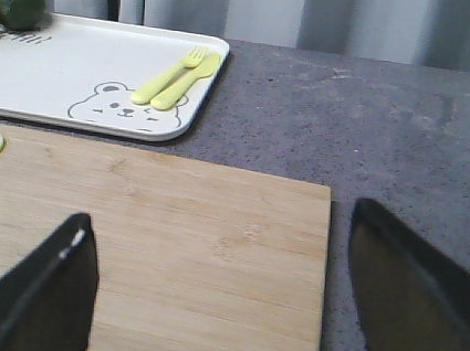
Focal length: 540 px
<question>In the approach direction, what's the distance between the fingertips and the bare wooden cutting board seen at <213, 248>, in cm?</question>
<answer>21.0 cm.</answer>
